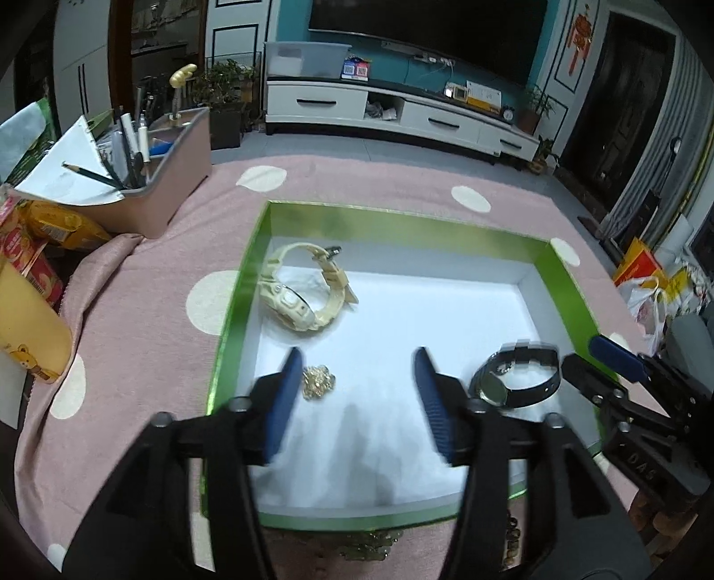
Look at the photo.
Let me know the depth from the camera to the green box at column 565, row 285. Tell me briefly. 20.7 cm from the camera.
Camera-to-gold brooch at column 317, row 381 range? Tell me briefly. About 17.4 cm from the camera.
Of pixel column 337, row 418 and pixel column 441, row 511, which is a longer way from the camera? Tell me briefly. Pixel column 337, row 418, it's more distant.
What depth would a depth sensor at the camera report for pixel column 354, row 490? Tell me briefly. Pixel column 354, row 490 sits about 13.7 cm away.
